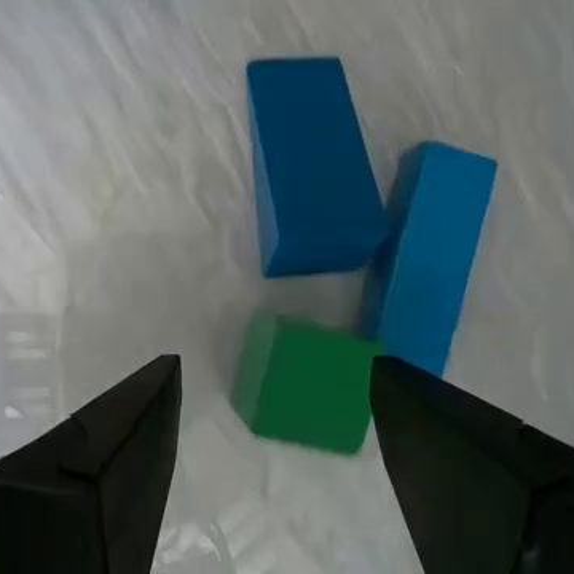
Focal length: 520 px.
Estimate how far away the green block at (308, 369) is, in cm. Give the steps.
Actual size ≈ 3.0 cm
Endpoints: (292, 442), (319, 324)
Apparent size = √((319 − 292)² + (442 − 324)²) = 121 px
Depth = focal length × actual size ÷ apparent size = 520 × 3.0 ÷ 121 = 12.9 cm
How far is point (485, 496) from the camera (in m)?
0.065
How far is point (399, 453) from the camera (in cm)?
9.0
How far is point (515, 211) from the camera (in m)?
0.169
